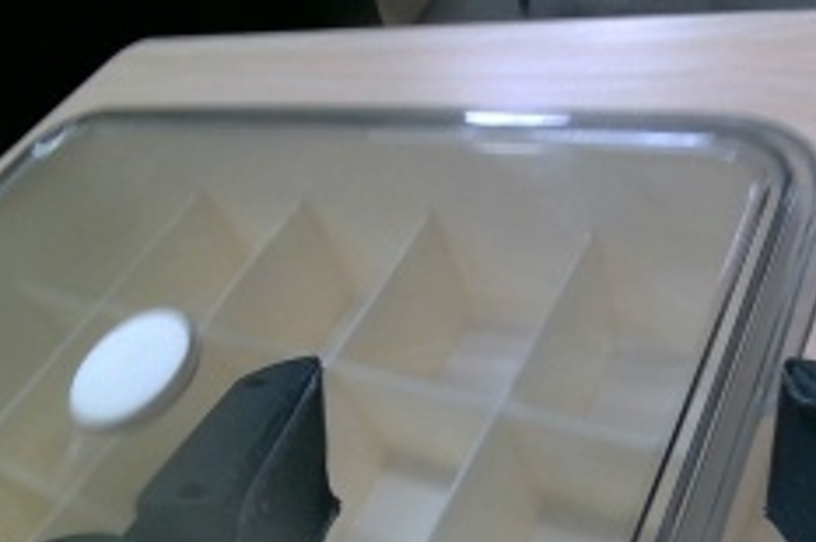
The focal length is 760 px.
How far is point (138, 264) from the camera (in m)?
0.285
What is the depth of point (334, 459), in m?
0.232
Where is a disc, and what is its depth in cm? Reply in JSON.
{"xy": [127, 368], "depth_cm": 19.0}
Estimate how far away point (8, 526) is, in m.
0.256
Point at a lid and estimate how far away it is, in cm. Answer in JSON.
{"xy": [320, 260], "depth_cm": 28.3}
